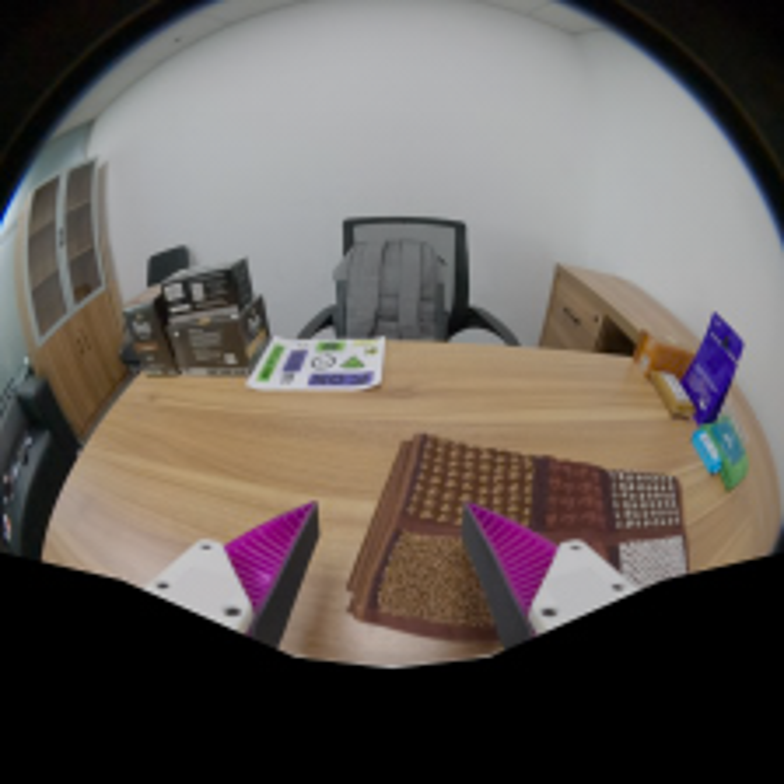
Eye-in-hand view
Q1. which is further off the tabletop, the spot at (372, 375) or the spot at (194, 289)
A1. the spot at (194, 289)

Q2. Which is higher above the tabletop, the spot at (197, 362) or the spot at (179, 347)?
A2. the spot at (179, 347)

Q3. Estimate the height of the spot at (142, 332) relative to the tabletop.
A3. about 3.7 inches

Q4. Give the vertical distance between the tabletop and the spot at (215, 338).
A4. about 2.6 inches

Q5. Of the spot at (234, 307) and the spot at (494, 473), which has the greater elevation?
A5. the spot at (234, 307)

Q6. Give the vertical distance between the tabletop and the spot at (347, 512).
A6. about 0.0 inches

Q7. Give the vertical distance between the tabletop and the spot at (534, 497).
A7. about 0.7 inches

